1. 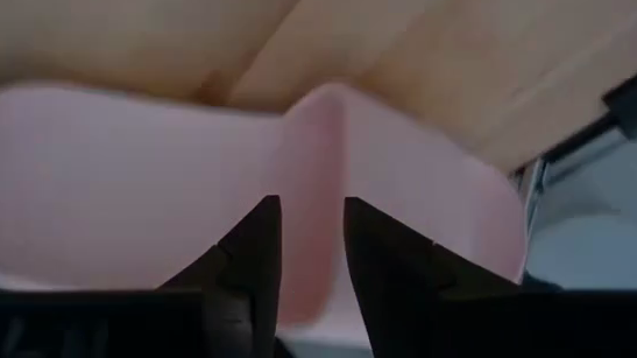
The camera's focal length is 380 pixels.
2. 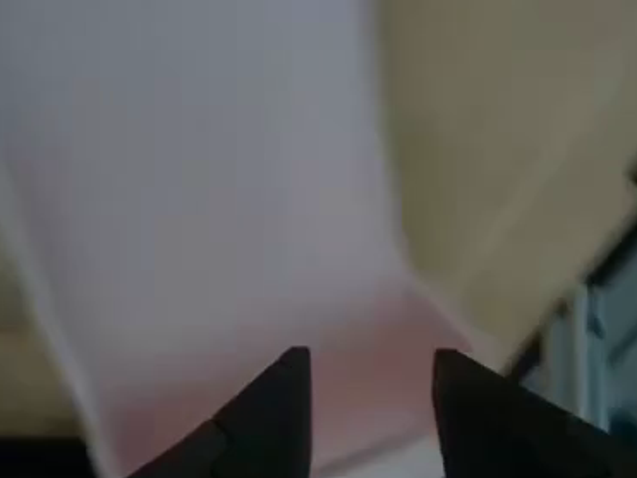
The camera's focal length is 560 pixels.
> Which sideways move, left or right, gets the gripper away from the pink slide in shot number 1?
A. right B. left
A.
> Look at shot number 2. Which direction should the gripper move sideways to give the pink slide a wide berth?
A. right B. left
A.
